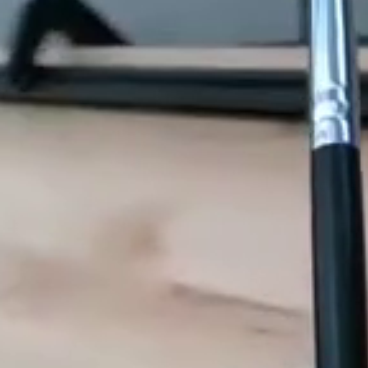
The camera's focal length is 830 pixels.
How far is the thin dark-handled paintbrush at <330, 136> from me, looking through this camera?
10 cm.

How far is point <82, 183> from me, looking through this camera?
50 cm.

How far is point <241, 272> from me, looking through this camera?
40 cm.

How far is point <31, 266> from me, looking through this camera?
50 cm.

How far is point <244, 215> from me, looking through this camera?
42 cm.

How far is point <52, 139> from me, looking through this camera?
54 cm.

